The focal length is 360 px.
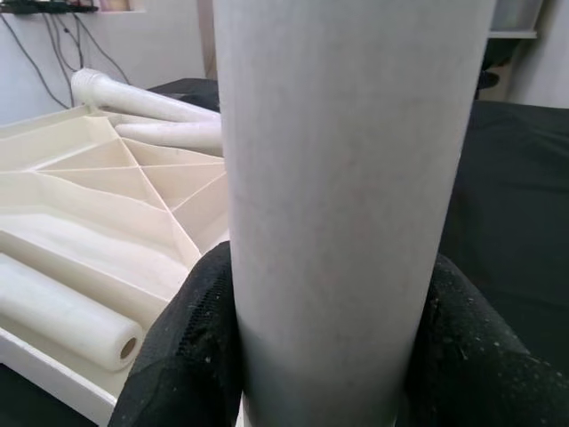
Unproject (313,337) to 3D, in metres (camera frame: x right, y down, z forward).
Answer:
(0.004, 0.020, 0.057)

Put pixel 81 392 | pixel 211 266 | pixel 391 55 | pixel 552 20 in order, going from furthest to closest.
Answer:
1. pixel 552 20
2. pixel 81 392
3. pixel 211 266
4. pixel 391 55

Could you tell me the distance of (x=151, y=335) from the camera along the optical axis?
0.062 metres

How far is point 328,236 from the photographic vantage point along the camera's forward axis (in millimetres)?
51

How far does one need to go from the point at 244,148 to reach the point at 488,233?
0.258 meters

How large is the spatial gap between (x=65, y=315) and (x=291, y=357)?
0.136 m

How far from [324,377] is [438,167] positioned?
38mm

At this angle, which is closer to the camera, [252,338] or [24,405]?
[252,338]

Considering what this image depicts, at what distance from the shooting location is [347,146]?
0.159ft

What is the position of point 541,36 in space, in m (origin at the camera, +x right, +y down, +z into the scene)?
(0.649, -0.442, 0.919)

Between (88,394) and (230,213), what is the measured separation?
117 millimetres

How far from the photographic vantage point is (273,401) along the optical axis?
0.065 metres

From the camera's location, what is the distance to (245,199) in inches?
2.20

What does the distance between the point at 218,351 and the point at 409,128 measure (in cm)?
4.6

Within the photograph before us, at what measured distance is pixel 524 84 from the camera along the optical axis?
3.123 ft

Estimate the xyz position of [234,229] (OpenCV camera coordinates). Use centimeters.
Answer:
(-0.9, 0.3, 6.0)

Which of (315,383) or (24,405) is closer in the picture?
(315,383)

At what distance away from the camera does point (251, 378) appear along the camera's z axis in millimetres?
68

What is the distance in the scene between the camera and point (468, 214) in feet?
0.922

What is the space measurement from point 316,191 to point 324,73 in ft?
0.052

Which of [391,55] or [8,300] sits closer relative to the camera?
[391,55]

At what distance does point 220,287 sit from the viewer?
6.8cm

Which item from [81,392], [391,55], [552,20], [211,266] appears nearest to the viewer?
[391,55]
